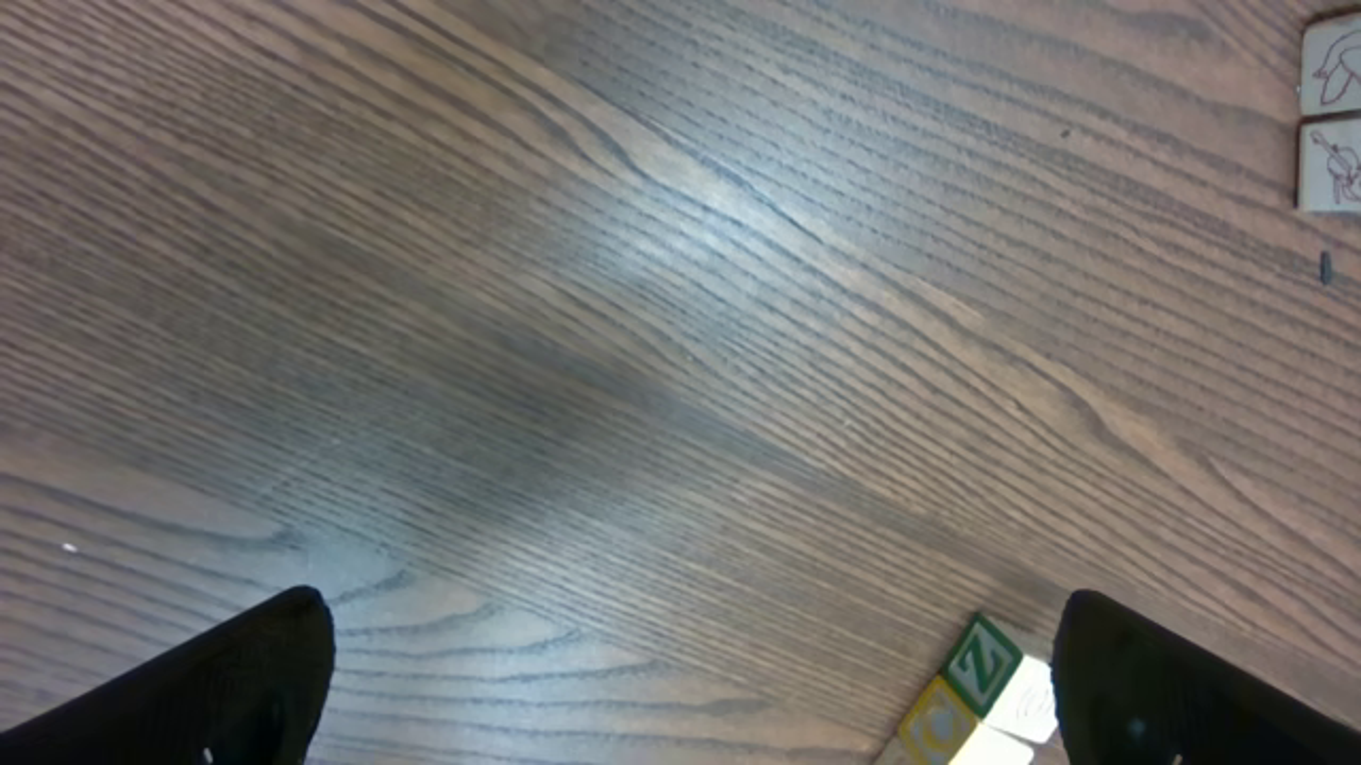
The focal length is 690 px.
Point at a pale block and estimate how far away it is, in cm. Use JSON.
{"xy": [1330, 139], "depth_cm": 23.4}
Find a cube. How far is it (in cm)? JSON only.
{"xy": [943, 734], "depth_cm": 25.9}
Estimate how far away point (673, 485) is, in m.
0.236
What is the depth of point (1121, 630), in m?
0.080
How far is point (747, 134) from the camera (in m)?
0.212
